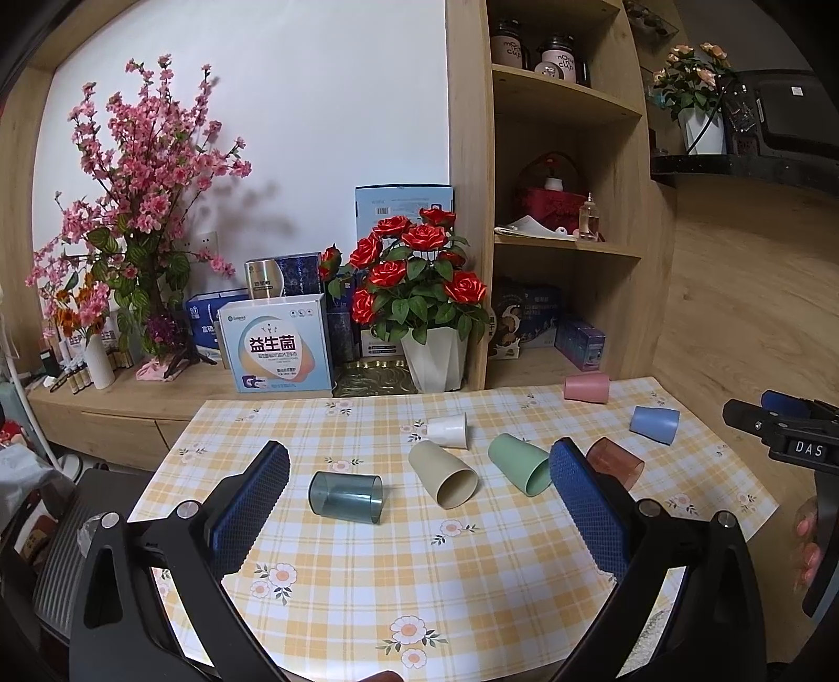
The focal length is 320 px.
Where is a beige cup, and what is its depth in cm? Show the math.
Position in the image: (429, 465)
Opposite edges: (425, 488), (456, 456)
Size in the image = sqrt((456 - 425)^2 + (488 - 456)^2) = 45 px
Actual size ≈ 6.4 cm
Depth = focal length * actual size / size in the image = 320 * 6.4 / 45 = 45.5 cm
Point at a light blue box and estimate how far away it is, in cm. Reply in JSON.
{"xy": [275, 339], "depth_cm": 73.5}
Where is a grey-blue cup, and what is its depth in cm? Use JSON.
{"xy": [654, 422], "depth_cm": 51.7}
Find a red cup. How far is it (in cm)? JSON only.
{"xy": [590, 387], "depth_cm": 66.0}
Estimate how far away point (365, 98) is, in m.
0.752
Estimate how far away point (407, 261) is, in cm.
56.6
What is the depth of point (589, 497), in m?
0.077
